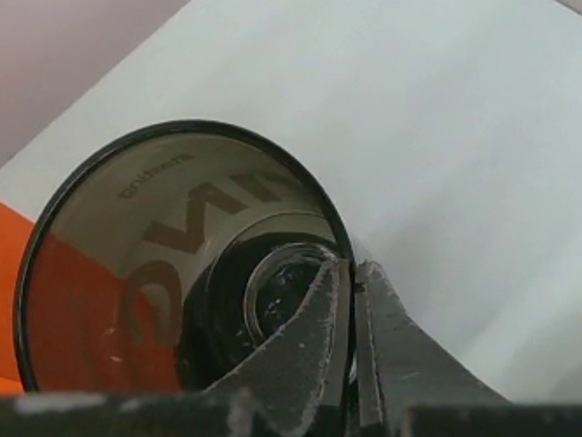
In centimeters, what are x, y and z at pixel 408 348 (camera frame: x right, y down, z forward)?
(1.6, 1.8, 9.5)

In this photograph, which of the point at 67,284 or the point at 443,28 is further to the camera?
the point at 443,28

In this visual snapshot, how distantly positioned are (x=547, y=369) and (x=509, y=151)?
0.455 ft

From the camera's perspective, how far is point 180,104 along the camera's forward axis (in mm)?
512

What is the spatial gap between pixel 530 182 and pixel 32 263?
31.9 cm

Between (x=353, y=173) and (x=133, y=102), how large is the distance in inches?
7.30

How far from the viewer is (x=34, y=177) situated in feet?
1.708

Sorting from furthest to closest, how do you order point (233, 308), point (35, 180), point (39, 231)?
point (35, 180)
point (233, 308)
point (39, 231)

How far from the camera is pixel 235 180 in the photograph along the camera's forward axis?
201 mm

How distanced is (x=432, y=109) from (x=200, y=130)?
0.308 metres

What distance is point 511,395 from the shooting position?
368mm

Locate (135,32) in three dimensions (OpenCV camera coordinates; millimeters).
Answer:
(-131, -159, 593)

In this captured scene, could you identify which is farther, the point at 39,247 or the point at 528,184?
the point at 528,184

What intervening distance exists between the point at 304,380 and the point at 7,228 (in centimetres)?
26.9

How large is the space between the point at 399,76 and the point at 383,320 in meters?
0.385

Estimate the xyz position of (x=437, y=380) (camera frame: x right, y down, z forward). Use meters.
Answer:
(0.018, 0.020, 0.084)

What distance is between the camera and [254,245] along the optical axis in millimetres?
227

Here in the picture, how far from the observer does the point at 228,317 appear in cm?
22.5

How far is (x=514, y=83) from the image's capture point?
44.2cm

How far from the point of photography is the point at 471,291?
396mm

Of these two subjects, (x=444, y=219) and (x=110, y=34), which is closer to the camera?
(x=444, y=219)

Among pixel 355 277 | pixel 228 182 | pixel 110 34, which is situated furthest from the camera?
pixel 110 34

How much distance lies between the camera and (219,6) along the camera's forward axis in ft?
1.774
